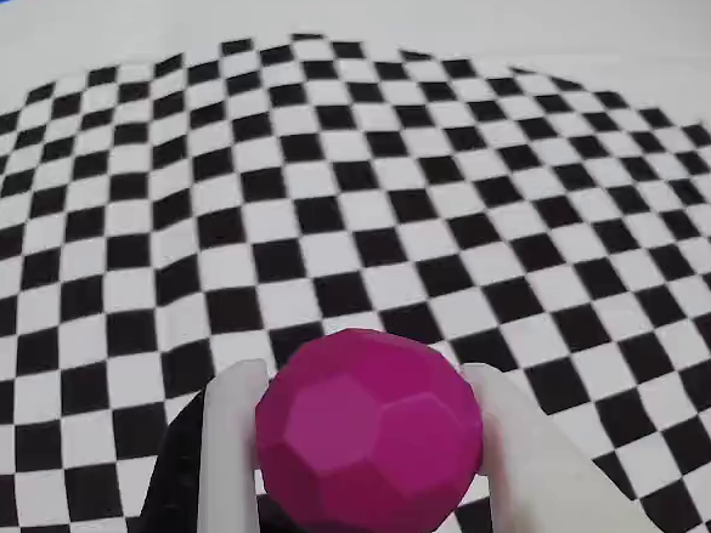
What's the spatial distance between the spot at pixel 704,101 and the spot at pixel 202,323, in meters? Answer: About 0.325 m
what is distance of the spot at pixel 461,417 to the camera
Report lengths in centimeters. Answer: About 9.8 cm
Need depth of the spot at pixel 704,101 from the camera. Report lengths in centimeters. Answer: About 35.7 cm
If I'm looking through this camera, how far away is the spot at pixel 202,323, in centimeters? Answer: About 23.1 cm
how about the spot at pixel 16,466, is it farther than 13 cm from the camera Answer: Yes
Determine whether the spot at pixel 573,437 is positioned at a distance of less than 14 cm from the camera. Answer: No
